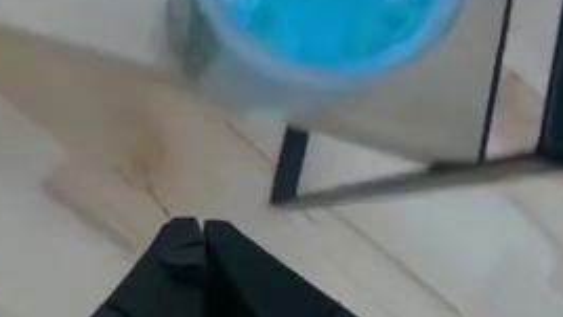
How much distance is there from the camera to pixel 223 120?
0.31m

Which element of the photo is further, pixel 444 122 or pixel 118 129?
pixel 118 129

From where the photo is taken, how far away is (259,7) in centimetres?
12.6

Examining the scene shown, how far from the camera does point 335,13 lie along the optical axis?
0.430 ft

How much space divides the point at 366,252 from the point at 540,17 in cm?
14.9

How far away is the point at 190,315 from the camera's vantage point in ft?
0.24

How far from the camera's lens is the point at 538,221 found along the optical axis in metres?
0.35

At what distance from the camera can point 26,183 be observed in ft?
0.93

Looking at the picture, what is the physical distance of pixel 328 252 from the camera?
12.60 inches

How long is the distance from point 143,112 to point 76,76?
1.35 inches

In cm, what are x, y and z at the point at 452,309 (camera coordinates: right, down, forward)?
(7.4, 6.8, 33.4)

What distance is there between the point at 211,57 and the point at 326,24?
0.02 metres

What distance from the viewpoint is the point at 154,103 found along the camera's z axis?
0.30m

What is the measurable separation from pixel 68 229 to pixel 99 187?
0.075 feet

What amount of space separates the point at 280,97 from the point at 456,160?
0.05m

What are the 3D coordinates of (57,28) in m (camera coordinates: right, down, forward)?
(-0.051, -0.030, 0.150)

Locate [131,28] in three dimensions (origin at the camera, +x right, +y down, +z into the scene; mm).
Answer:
(-35, -30, 155)

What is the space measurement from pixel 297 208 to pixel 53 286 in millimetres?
112

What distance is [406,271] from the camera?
33.0 cm
